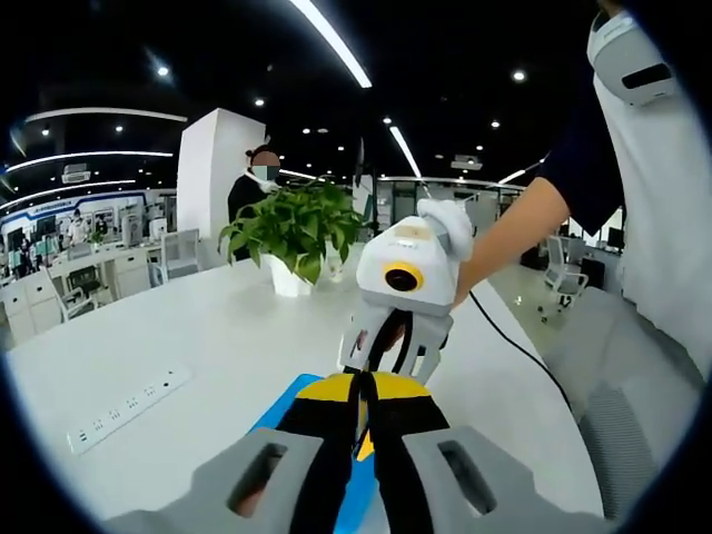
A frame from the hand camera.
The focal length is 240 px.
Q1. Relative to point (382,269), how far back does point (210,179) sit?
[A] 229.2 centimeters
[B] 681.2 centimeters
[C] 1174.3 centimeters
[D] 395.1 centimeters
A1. [A]

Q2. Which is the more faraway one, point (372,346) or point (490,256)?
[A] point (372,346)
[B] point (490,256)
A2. [B]

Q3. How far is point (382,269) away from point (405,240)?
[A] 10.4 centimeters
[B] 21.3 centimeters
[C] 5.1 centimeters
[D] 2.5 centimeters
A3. [D]

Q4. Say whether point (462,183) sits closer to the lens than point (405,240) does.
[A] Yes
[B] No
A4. [B]

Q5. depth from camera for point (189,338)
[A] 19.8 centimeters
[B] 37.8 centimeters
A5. [B]

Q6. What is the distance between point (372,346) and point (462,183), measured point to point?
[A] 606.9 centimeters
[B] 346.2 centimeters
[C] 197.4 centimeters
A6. [A]

